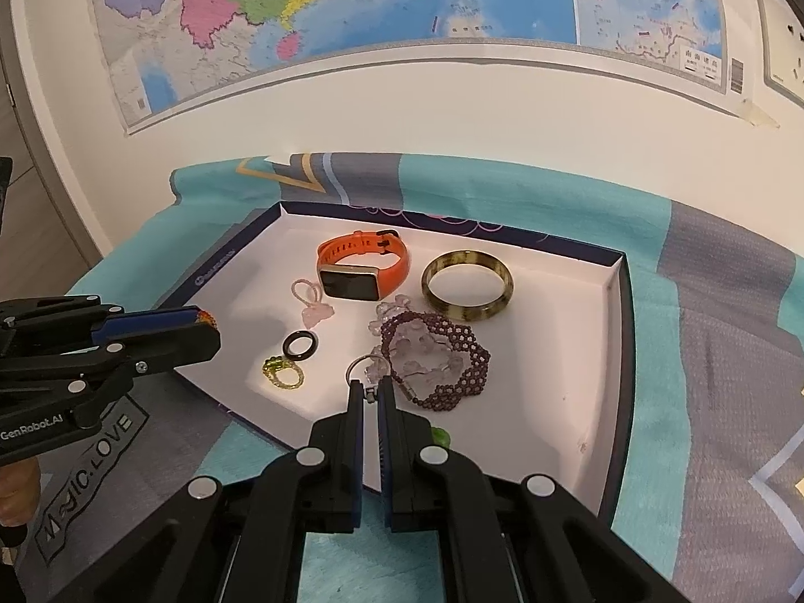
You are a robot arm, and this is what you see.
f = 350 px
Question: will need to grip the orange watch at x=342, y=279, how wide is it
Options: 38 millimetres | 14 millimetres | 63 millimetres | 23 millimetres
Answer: 63 millimetres

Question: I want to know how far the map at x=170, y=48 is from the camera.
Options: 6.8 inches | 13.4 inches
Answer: 13.4 inches

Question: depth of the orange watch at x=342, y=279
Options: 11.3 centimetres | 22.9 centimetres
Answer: 22.9 centimetres

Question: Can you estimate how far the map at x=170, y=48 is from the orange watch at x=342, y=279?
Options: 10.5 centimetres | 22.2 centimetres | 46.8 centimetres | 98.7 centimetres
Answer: 46.8 centimetres

